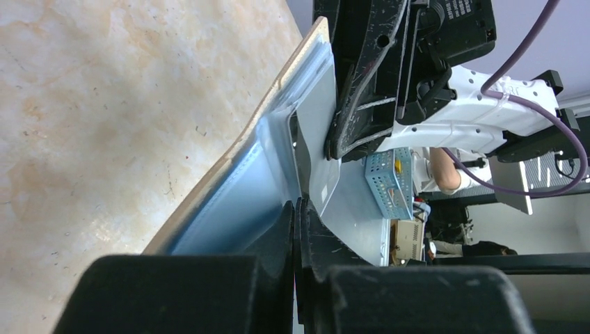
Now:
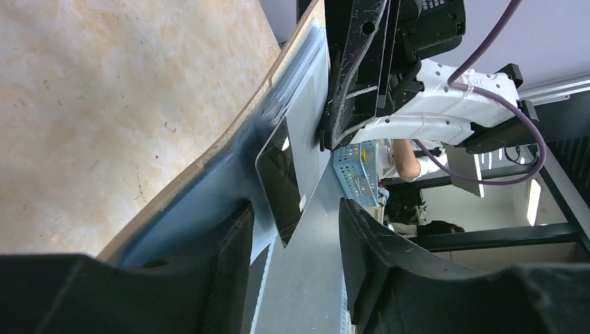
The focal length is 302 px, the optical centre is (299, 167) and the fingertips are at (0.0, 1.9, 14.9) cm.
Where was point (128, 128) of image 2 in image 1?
[162, 130]
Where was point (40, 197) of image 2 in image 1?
[84, 186]
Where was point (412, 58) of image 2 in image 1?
[441, 66]
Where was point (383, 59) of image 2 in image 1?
[401, 70]
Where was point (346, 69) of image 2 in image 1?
[357, 82]
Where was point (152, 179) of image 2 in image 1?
[182, 177]
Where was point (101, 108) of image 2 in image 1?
[140, 112]
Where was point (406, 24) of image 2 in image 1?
[429, 33]
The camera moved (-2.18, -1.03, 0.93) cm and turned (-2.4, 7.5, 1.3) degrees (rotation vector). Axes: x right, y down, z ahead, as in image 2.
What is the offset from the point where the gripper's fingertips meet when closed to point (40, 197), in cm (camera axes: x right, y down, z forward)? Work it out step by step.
In image 1: (84, 186)
Lens distortion: small
Corrected for the turn = (84, 186) rotated by (2.4, -7.5, -1.3) degrees = (19, 181)
Parallax in x = 19 - 40 = -21 px
Pixels from centre = 19 - 299 = -280 px
Depth = (focal length * move right - pixels from centre * move ahead) / parallax = (302 * (-2.18) - (-280) * 0.93) / (-21) = (-658.36 - (-260.4)) / (-21) = -397.96 / (-21) = 19.0 cm
Right of the camera ≈ -16.6 cm
Down from the camera ≈ 2.0 cm
Offset = (right, down, depth) - fingertips = (-16.6, 2.0, 19.0) - (0.0, 1.9, 14.9) = (-16.6, 0.1, 4.1) cm
Between the fingers? no
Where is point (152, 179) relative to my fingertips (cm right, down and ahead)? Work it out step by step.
In image 1: (182, 177)
Lens distortion: small
Corrected for the turn = (182, 177) rotated by (2.4, -7.5, -1.3) degrees = (134, 168)
Parallax in x = 134 - 152 = -18 px
Pixels from centre = 134 - 299 = -165 px
Depth = (focal length * move right - pixels from centre * move ahead) / parallax = (302 * (-2.18) - (-165) * 0.93) / (-18) = (-658.36 - (-153.45)) / (-18) = -504.91 / (-18) = 28.1 cm
Right of the camera = (x - centre x) * depth / focal length = (152 - 299) * 28.1 / 302 = -13.7 cm
Down from the camera = (y - centre y) * depth / focal length = (179 - 167) * 28.1 / 302 = 1.1 cm
Offset = (right, down, depth) - fingertips = (-13.7, 1.1, 28.1) - (0.0, 1.9, 14.9) = (-13.7, -0.8, 13.2) cm
Between the fingers? no
